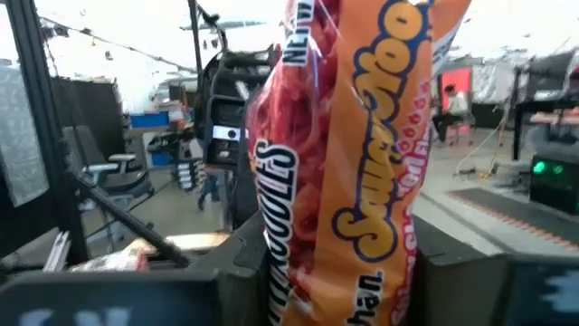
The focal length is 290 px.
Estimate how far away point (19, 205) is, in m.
2.693
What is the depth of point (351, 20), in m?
0.064
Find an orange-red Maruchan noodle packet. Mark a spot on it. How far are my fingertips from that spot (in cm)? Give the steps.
Where the fingertips would meet: at (316, 212), depth ≈ 10.9 cm
Orange-red Maruchan noodle packet: at (338, 111), depth ≈ 6.5 cm
Ahead = object depth - fingertip depth = 6.5 - 10.9 = -4.4 cm
Right of the fingertips ≈ 0.1 cm
Down from the fingertips ≈ -3.0 cm
Total distance = √(ahead² + right² + down²) = √((-4.4)² + 0.1² + (-3.0)²) = 5.3 cm
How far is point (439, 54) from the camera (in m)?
0.073
